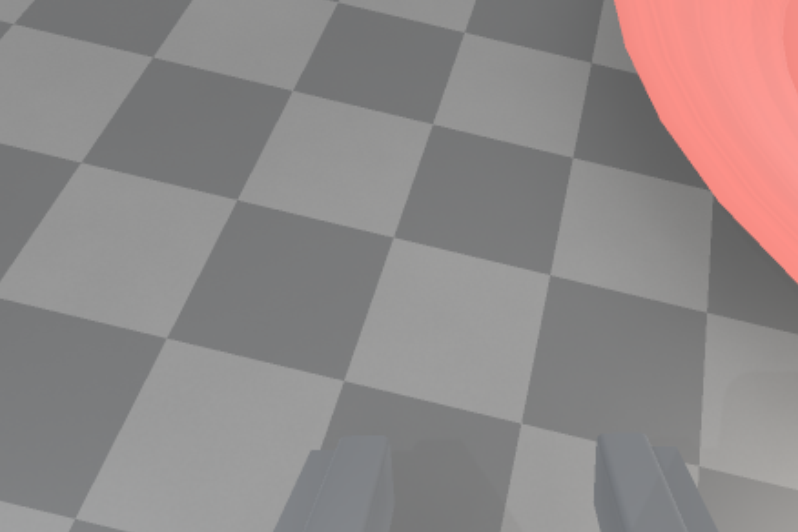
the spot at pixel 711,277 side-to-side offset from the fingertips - right: 4.9 cm
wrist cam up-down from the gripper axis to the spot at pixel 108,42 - up: 6.6 cm
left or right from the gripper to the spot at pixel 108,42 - left
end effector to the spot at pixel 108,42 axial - 8.5 cm
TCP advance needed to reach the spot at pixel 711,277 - 5.2 cm
